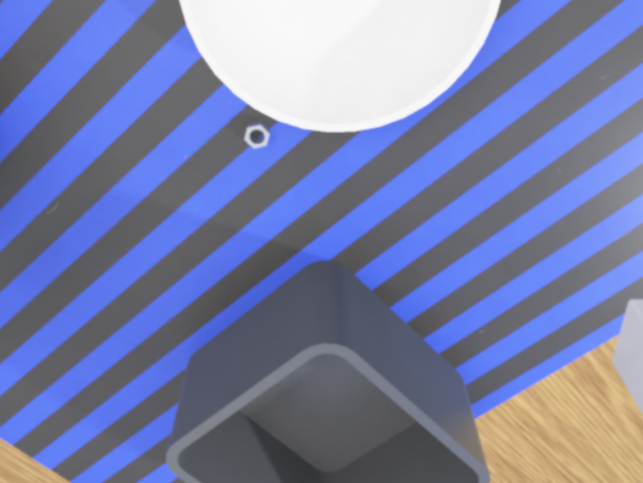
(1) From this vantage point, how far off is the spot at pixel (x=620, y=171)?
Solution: ~30.7 centimeters
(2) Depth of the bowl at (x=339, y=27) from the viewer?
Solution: ~26.9 centimeters
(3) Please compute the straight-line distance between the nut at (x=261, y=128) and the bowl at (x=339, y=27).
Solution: ~5.2 centimeters
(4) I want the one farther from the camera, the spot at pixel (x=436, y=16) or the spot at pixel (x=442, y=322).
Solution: the spot at pixel (x=442, y=322)
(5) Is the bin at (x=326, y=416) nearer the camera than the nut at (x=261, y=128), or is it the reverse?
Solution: the nut
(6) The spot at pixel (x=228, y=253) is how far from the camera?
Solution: ~32.6 centimeters
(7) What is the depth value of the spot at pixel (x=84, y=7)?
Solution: ~26.8 centimeters
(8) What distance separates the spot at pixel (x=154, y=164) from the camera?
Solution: ~30.2 centimeters
